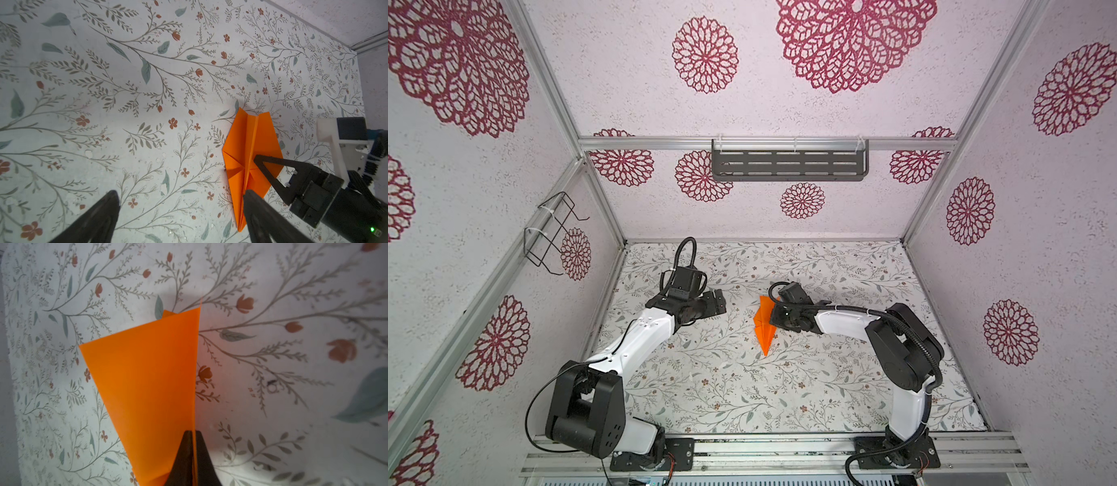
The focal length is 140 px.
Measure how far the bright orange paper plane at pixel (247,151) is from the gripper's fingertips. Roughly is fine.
8 in
